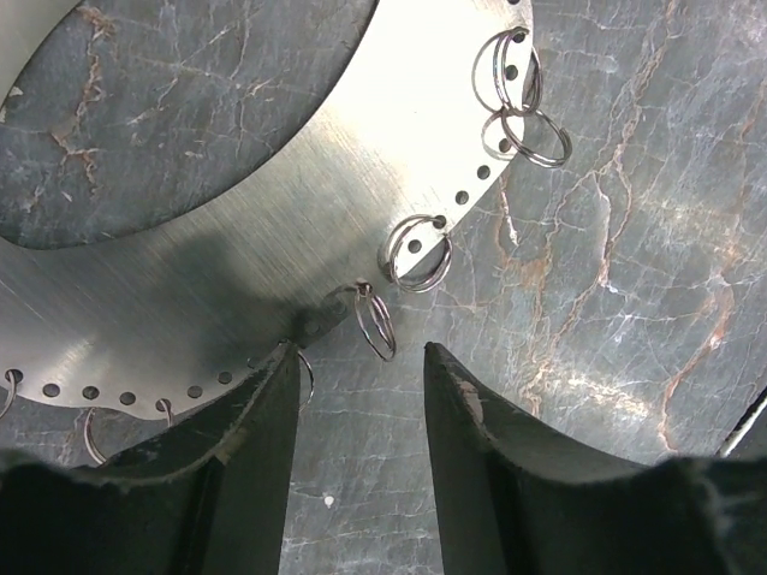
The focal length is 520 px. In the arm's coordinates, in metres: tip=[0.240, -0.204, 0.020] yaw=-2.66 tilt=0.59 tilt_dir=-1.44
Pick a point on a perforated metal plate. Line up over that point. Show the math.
Perforated metal plate: at (130, 321)
Going straight down, the gripper lands at: (350, 334)
Error right in the picture ≈ -0.062 m
Error up in the picture ≈ 0.012 m
Picture right, in the arm's axes = (cos(yaw), sin(yaw)) = (cos(-2.66), sin(-2.66)) = (-0.886, -0.463)
Picture up, in the arm's axes = (-sin(yaw), cos(yaw)) = (0.463, -0.886)
Move = error right × picture right + error up × picture up = -0.062 × (-0.886, -0.463) + 0.012 × (0.463, -0.886) = (0.060, 0.018) m
New position = tip + move = (0.240, -0.204) + (0.060, 0.018) = (0.300, -0.186) m
Length of the move = √(0.060² + 0.018²) = 0.063 m
Lined up to begin with (within 0.02 m)? 0.063 ≥ 0.02, so no
